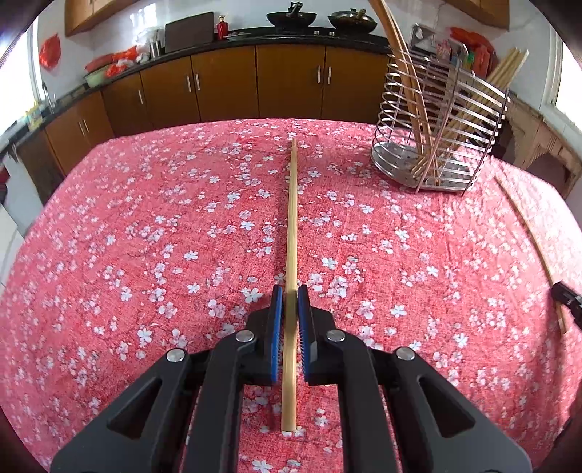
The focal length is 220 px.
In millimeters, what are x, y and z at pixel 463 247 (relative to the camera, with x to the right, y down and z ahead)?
(152, 10, 153)

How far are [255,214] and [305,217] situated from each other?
0.039 metres

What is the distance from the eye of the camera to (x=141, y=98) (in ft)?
3.313

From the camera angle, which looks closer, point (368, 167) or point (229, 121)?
point (368, 167)

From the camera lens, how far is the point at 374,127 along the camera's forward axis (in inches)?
11.52

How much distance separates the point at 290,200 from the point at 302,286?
0.082 m

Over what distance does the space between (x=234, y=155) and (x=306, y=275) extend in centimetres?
16.2

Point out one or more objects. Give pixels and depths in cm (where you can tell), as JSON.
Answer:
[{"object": "chopstick", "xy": [292, 233], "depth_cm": 15.3}, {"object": "wire holder", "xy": [440, 135]}]

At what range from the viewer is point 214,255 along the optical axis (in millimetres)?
147

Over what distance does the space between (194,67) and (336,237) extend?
1.362 meters

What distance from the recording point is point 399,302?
0.126m

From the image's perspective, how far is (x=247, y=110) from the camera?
118.1cm

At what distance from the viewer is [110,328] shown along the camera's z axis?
0.348 feet

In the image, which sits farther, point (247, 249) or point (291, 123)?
point (291, 123)

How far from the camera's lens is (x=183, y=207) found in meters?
0.178

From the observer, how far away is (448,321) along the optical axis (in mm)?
115

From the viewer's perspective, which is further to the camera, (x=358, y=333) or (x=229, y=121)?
(x=229, y=121)

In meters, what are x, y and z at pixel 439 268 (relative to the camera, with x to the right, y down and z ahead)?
(0.113, 0.024, 0.141)
